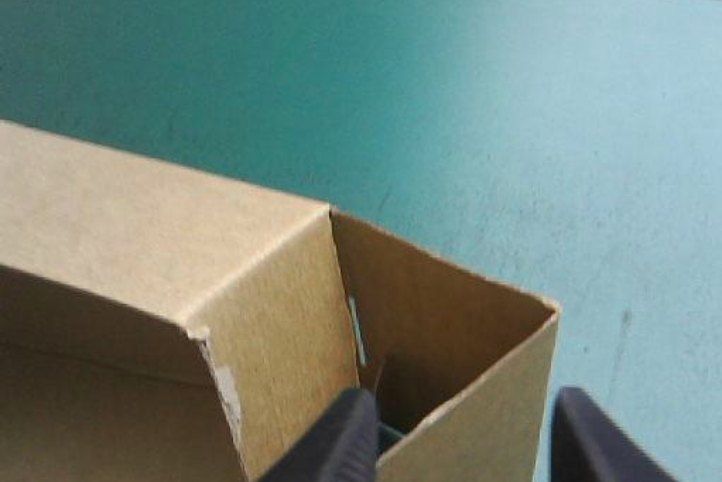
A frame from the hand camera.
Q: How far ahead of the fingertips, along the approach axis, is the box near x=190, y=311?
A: Around 0.123 metres to go.
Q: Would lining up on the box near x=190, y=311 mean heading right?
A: no
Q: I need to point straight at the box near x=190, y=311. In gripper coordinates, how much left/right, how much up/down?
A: Move 0.094 metres to the left and 0.034 metres down.
